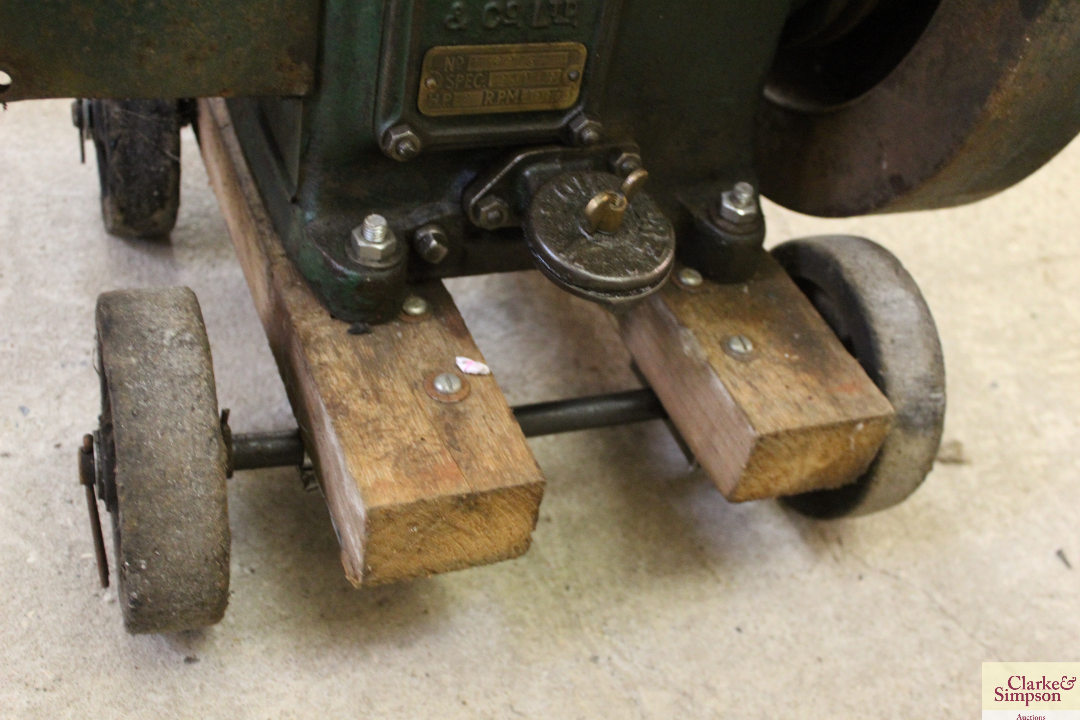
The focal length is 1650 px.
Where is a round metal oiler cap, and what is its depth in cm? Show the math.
Location: (598, 249)
Edges: (529, 205), (668, 274)
Size in pixels = √((668 − 529)² + (274 − 205)²) = 155 px
Real size ≈ 7.4 cm
Distance = focal length × real size ÷ size in pixels = 1650 × 7.4 ÷ 155 = 78.8 cm
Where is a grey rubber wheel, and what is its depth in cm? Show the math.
Location: (162, 459)
Edges: (146, 290), (175, 630)
Size in pixels = √((175 − 146)² + (630 − 290)²) = 341 px
Real size ≈ 15.3 cm
Distance = focal length × real size ÷ size in pixels = 1650 × 15.3 ÷ 341 = 74.0 cm
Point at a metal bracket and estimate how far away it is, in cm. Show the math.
Location: (533, 173)
Edges: (461, 205), (632, 143)
Size in pixels = √((632 − 461)² + (205 − 143)²) = 182 px
Real size ≈ 9.0 cm
Distance = focal length × real size ÷ size in pixels = 1650 × 9.0 ÷ 182 = 81.6 cm
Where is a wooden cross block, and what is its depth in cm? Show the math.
Location: (385, 410)
Edges: (199, 104), (488, 561)
Size in pixels = √((488 − 199)² + (561 − 104)²) = 541 px
Real size ≈ 24.9 cm
Distance = focal length × real size ÷ size in pixels = 1650 × 24.9 ÷ 541 = 75.9 cm
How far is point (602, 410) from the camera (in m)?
0.88
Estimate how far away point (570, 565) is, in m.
0.88
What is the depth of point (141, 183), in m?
0.98
